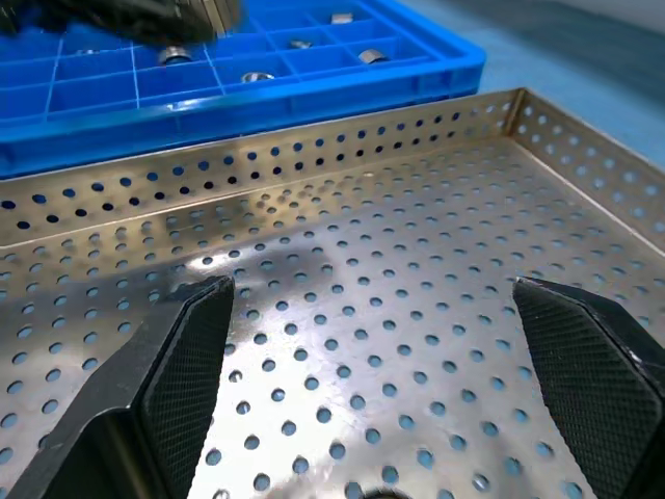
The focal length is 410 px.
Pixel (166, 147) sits 0.24 meters from the camera.
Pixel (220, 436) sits 0.16 meters from the camera.
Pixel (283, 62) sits 0.34 meters from the camera.
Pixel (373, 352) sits 0.19 meters from the camera.
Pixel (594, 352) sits 0.07 meters from the camera.
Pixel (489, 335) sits 0.20 meters from the camera.
